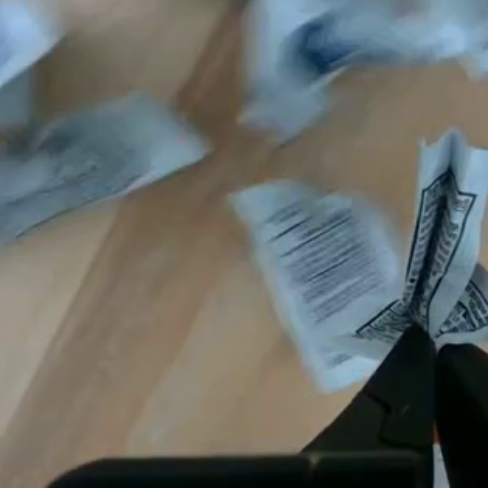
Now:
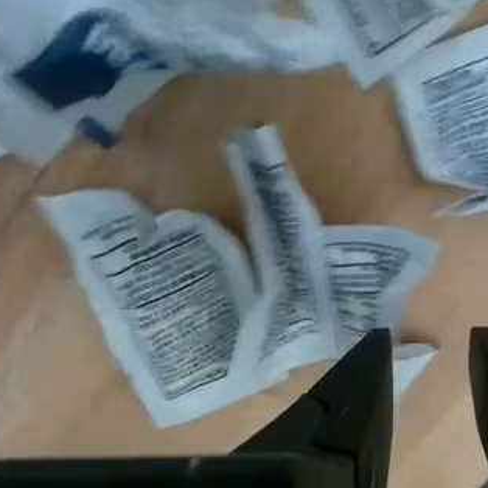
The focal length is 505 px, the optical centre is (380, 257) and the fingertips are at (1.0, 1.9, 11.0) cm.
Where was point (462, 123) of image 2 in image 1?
out of view
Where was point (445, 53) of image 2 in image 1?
out of view
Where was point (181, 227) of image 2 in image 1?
[338, 209]
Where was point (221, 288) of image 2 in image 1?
[372, 262]
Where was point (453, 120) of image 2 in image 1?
out of view
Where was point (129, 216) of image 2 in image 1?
[298, 202]
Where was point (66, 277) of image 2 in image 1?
[245, 260]
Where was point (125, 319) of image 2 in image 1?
[293, 294]
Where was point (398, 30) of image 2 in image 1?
out of view
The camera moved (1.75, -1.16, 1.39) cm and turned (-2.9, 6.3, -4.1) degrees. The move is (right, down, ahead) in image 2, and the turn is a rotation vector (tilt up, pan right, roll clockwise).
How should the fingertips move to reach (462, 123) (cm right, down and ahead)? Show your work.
In image 1: out of view, so can't triangulate
Depth ~ 10.4 cm
Right of the camera = (x - centre x) * depth / focal length = (462 - 380) * 10.4 / 505 = 1.7 cm
Down from the camera = (y - centre y) * depth / focal length = (123 - 257) * 10.4 / 505 = -2.8 cm
Offset = (right, down, depth) - fingertips = (1.7, -2.8, 10.4) - (1.0, 1.9, 11.0) = (0.7, -4.7, -0.6) cm
If I closed now, would that point be between the fingertips? no
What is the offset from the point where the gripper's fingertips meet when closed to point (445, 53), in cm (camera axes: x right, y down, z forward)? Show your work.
In image 1: out of view, so can't triangulate
Depth ~ 9.7 cm
Right of the camera = (x - centre x) * depth / focal length = (445 - 380) * 9.7 / 505 = 1.2 cm
Down from the camera = (y - centre y) * depth / focal length = (53 - 257) * 9.7 / 505 = -3.9 cm
Offset = (right, down, depth) - fingertips = (1.2, -3.9, 9.7) - (1.0, 1.9, 11.0) = (0.2, -5.8, -1.3) cm
If I closed now, would that point be between the fingertips? no
